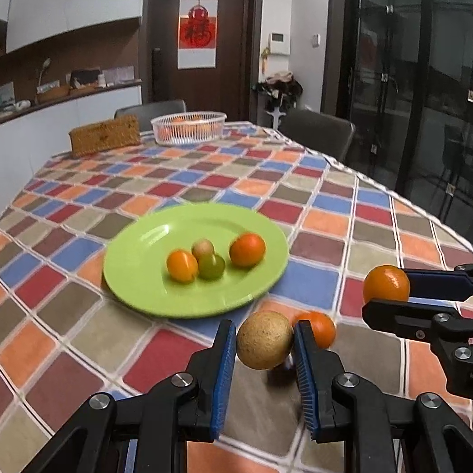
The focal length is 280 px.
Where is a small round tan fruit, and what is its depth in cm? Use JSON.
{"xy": [266, 333], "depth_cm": 11.6}
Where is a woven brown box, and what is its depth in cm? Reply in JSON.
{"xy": [118, 133], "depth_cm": 78.5}
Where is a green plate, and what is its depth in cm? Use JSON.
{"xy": [135, 269], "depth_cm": 29.4}
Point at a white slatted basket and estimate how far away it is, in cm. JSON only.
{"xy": [188, 127], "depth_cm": 78.3}
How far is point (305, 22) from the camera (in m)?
1.622
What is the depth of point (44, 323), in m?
0.227
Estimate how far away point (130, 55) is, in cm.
149.4
